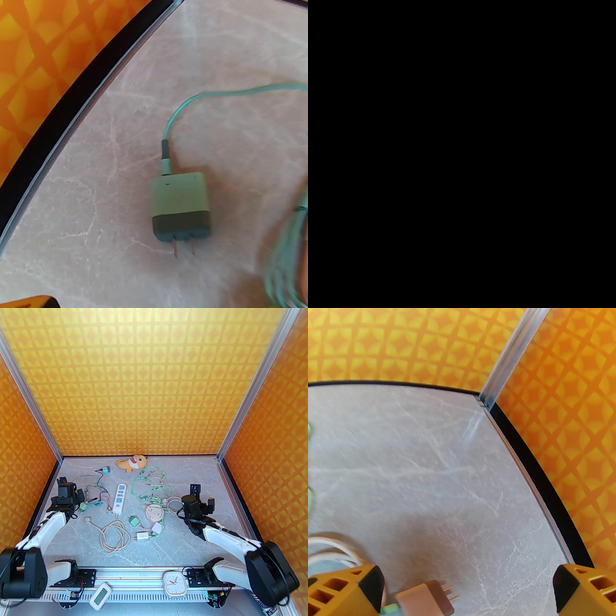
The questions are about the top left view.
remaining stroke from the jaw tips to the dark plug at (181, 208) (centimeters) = 11
